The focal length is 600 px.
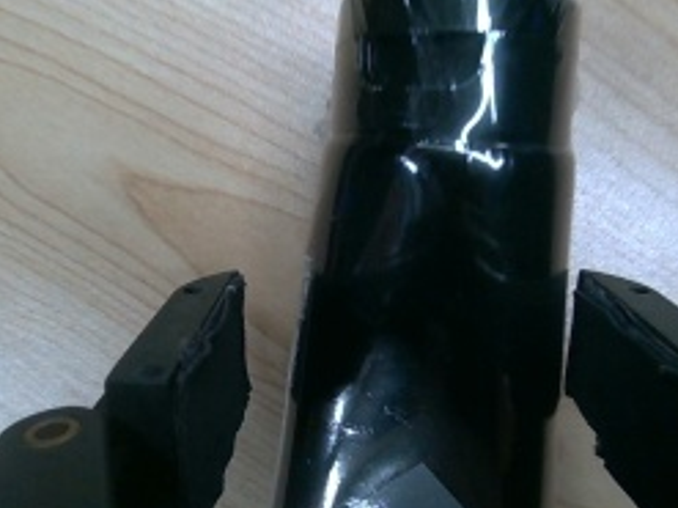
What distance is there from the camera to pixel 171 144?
122 mm

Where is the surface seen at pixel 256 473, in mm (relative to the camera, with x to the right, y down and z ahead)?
(-17, 45, 120)

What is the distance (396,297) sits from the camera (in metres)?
0.086

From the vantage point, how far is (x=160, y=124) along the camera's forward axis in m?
0.122

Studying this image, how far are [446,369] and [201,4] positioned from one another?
88mm

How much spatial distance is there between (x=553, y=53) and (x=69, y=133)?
94mm

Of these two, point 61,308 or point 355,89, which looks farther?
point 61,308

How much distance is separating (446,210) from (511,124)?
0.59 inches

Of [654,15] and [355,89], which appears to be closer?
[355,89]

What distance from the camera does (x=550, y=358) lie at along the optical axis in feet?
0.249

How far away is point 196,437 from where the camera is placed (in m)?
0.073

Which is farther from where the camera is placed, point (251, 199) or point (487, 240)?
point (251, 199)

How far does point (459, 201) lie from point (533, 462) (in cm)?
3.6

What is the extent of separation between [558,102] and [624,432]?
4.5 cm

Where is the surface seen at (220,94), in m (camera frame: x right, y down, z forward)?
(-0.024, -0.032, 0.122)

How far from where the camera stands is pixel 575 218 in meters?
0.118

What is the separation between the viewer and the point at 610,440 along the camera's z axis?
0.270ft

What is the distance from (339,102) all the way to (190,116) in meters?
0.042

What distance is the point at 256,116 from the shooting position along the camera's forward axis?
12.2 cm

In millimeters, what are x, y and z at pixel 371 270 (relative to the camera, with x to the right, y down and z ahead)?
(5, 2, 87)

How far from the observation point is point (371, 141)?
3.43 inches
